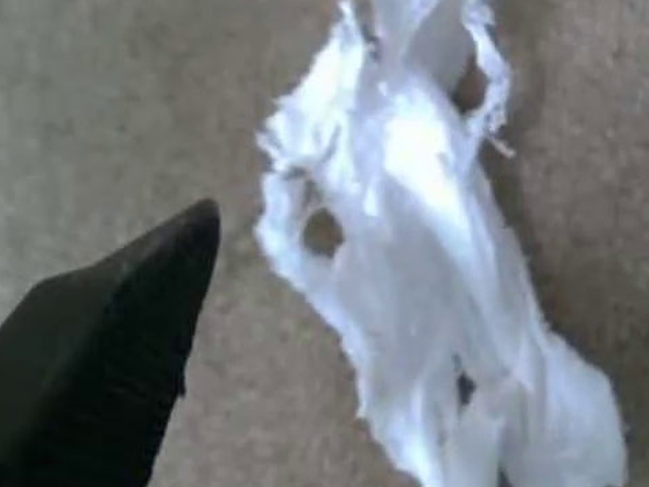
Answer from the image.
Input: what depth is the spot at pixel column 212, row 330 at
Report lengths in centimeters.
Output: about 17.8 cm
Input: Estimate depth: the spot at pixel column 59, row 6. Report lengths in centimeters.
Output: about 19.2 cm
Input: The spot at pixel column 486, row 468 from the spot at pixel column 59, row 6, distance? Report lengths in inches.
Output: about 5.6 in
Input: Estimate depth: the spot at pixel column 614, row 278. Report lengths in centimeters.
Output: about 14.8 cm
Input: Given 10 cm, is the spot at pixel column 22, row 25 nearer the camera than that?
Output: no
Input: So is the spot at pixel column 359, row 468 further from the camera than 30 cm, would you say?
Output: no
